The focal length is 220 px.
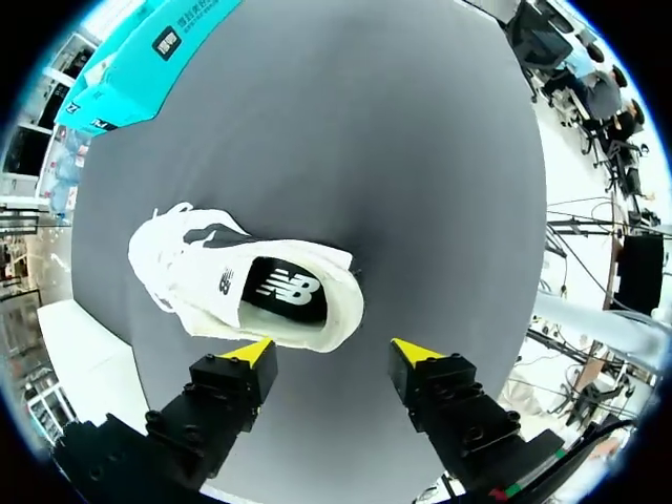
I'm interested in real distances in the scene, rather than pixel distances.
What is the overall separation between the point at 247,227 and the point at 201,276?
0.10 meters

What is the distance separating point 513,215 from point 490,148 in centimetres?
10.5

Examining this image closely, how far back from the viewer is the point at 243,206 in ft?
0.78

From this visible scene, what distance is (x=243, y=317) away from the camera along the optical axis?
176 millimetres

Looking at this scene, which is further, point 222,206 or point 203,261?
point 222,206

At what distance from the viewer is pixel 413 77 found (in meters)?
0.23

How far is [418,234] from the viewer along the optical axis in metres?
0.24

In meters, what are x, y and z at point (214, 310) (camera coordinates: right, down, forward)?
(-0.092, 0.041, 0.151)

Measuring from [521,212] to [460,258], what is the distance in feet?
0.47

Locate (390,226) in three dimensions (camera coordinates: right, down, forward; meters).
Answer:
(0.063, -0.035, 0.242)

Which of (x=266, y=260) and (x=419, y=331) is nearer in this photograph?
(x=266, y=260)

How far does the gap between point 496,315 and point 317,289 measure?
0.851 ft

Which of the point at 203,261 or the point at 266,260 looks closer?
the point at 203,261

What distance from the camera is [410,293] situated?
0.810 feet

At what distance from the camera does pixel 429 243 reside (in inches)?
9.60

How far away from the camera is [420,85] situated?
0.23 m

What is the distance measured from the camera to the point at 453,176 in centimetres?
23.9
